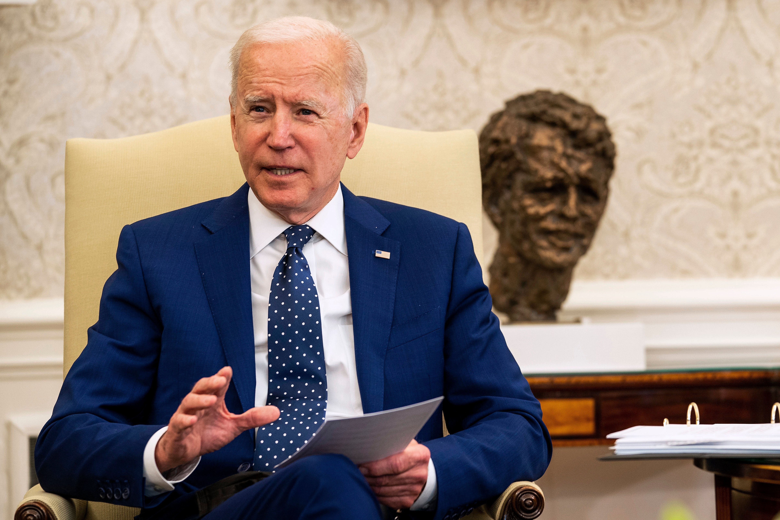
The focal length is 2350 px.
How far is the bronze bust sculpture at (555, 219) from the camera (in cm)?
355.0
